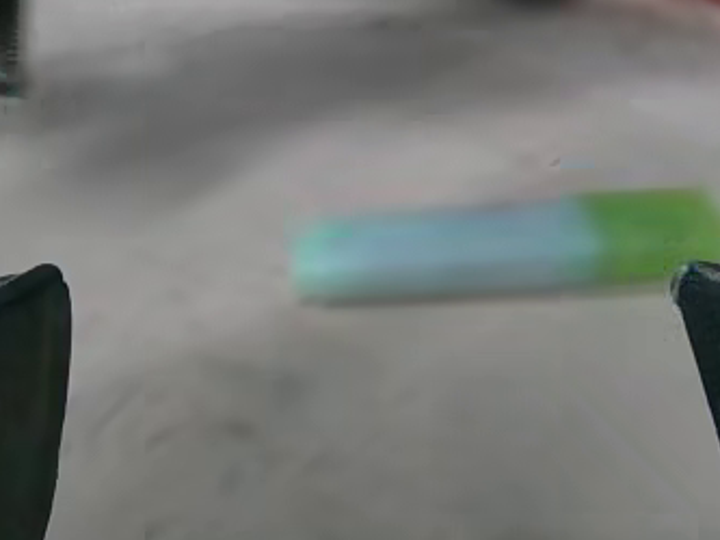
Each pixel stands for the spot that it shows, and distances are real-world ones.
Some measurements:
how far is it the spot at pixel 420,147 to the spot at pixel 680,236
=> 83 millimeters
In terms of distance from the camera, does the spot at pixel 40,325 exceed the spot at pixel 180,491?
=> no
Could you estimate how far the spot at pixel 221,160 is from the camera?
=> It's about 262 millimeters away.
